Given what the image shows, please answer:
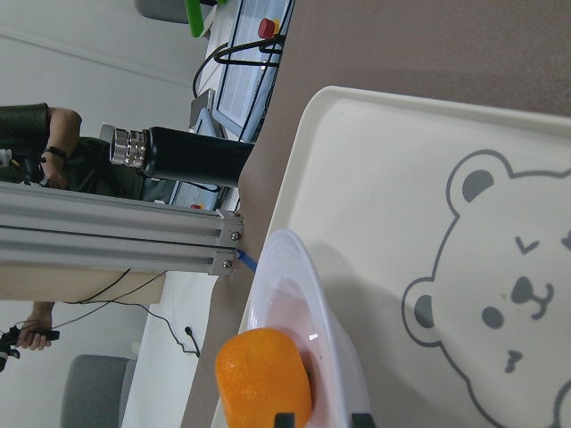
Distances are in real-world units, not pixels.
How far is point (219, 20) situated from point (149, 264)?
794 millimetres

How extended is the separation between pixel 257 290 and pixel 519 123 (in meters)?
0.191

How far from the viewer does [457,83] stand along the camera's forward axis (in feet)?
0.723

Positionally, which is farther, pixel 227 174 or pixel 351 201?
pixel 227 174

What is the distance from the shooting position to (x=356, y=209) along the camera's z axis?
27.6cm

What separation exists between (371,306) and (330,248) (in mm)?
58

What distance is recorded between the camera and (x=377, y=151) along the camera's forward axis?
26.5cm

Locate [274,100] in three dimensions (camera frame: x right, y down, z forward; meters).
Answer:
(-0.012, -0.114, 0.418)

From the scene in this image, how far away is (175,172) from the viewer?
0.533 meters

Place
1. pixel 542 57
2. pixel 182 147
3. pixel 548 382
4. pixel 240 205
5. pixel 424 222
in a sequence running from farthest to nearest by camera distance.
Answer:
pixel 182 147, pixel 240 205, pixel 424 222, pixel 542 57, pixel 548 382

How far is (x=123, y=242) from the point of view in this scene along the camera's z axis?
38.5 centimetres

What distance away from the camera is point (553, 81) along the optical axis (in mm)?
175

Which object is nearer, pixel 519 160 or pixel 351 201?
pixel 519 160

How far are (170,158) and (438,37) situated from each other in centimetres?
37.1

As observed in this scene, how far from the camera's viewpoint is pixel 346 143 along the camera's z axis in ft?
0.972

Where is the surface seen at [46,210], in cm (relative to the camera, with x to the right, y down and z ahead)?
(-20.4, -0.1, 35.1)

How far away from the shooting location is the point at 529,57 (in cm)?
18.6

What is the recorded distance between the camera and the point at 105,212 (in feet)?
1.214

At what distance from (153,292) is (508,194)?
3.253 ft

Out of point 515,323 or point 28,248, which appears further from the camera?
point 28,248

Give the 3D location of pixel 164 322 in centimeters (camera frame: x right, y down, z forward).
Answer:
(-27.7, 25.1, 94.1)

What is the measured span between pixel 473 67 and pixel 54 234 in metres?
0.346

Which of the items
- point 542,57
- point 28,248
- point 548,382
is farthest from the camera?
point 28,248
